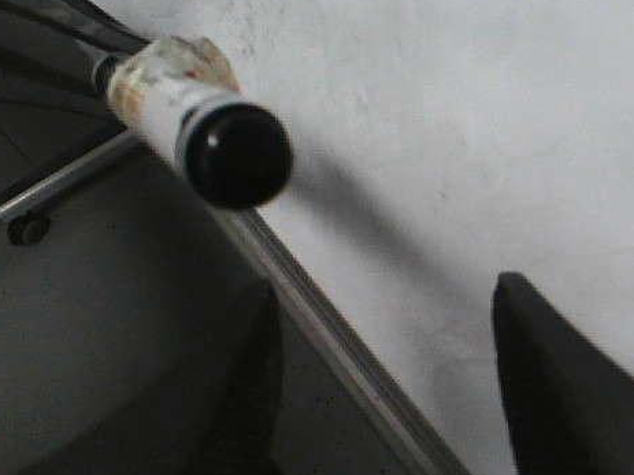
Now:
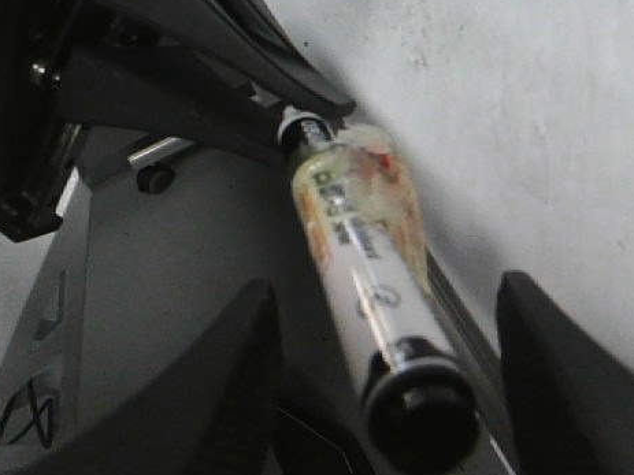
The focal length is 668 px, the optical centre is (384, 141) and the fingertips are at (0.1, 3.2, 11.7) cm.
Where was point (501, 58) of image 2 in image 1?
[320, 35]
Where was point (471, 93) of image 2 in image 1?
[298, 74]
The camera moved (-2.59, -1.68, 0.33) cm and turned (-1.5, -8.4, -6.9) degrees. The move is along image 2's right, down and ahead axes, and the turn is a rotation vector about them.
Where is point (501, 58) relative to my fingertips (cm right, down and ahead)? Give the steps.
In image 1: (320, 35)
Lens distortion: small
With the camera's turn undone = (320, 35) rotated by (1.5, 8.4, 6.9) degrees = (432, 16)
Shift in x = 432 - 501 = -69 px
Pixels from centre = 432 - 384 = 48 px
Depth = (focal length · move right - pixels from centre · move ahead) / shift = (668 · (-2.59) - 48 · 0.33) / (-69) = (-1730.12 - 15.84) / (-69) = -1745.96 / (-69) = 25.3 cm
Right of the camera = (x - centre x) · depth / focal length = (501 - 384) · 25.3 / 668 = 4.4 cm
Down from the camera = (y - centre y) · depth / focal length = (58 - 141) · 25.3 / 668 = -3.1 cm
Offset = (right, down, depth) - fingertips = (4.4, -3.1, 25.3) - (0.1, 3.2, 11.7) = (4.3, -6.3, 13.6) cm
Between the fingers? no
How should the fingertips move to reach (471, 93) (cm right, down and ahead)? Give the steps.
In image 1: (298, 74)
Lens distortion: small
With the camera's turn undone = (298, 74) rotated by (1.5, 8.4, 6.9) degrees = (406, 53)
Shift in x = 406 - 471 = -65 px
Pixels from centre = 406 - 384 = 22 px
Depth = (focal length · move right - pixels from centre · move ahead) / shift = (668 · (-2.59) - 22 · 0.33) / (-65) = (-1730.12 - 7.26) / (-65) = -1737.38 / (-65) = 26.7 cm
Right of the camera = (x - centre x) · depth / focal length = (471 - 384) · 26.7 / 668 = 3.5 cm
Down from the camera = (y - centre y) · depth / focal length = (93 - 141) · 26.7 / 668 = -1.9 cm
Offset = (right, down, depth) - fingertips = (3.5, -1.9, 26.7) - (0.1, 3.2, 11.7) = (3.4, -5.1, 15.0) cm
Between the fingers? no
